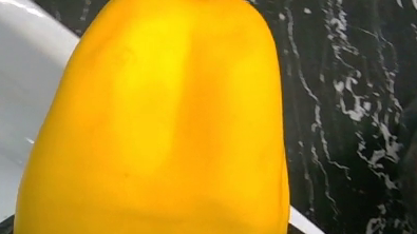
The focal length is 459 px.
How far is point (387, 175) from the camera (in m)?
0.423
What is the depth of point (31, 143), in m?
0.326
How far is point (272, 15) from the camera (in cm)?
39.1
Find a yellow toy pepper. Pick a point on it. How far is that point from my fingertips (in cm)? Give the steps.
Where the fingertips would meet: at (151, 218), depth ≈ 14.9 cm
Yellow toy pepper: at (156, 156), depth ≈ 9.9 cm
Forward = object depth - fingertip depth = 9.9 - 14.9 = -5.0 cm
Right of the fingertips ≈ 0.2 cm
Down from the fingertips ≈ -2.0 cm
Total distance = sqrt(forward^2 + right^2 + down^2) = sqrt((-5.0)^2 + 0.2^2 + (-2.0)^2) = 5.4 cm
